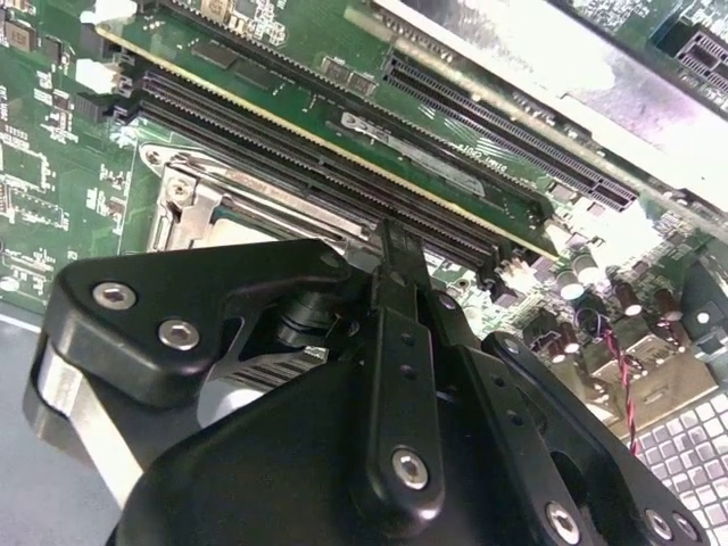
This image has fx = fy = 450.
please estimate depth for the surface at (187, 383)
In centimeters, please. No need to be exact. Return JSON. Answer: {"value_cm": 7}
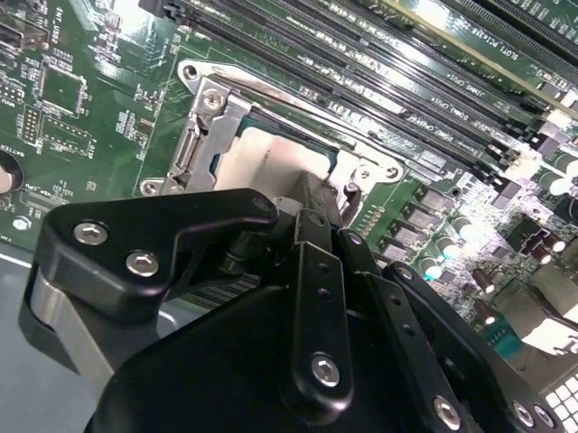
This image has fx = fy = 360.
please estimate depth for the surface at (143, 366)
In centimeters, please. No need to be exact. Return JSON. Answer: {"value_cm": 6}
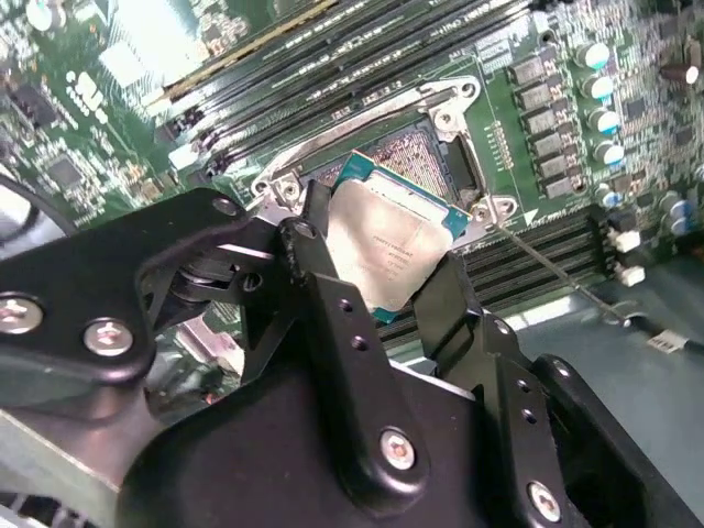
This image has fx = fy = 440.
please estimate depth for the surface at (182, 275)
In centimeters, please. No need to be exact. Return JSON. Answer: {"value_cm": 10}
